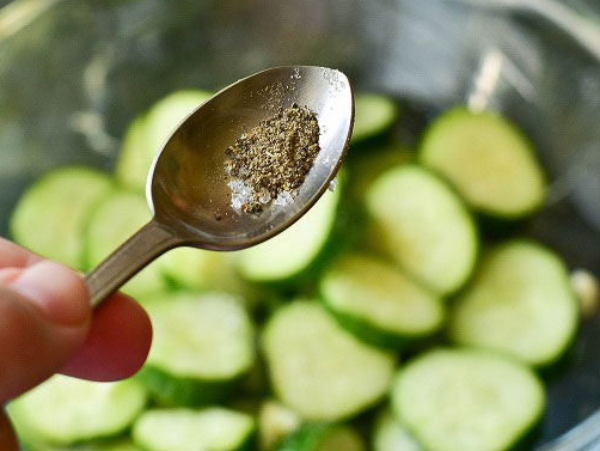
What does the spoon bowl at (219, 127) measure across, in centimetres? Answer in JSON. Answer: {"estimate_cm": 3.0}
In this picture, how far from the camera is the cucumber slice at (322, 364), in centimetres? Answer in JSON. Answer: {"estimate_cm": 37.4}
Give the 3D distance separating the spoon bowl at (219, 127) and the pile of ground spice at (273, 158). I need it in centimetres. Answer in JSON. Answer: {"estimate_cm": 1.6}
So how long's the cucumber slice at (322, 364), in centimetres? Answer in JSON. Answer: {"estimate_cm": 3.4}
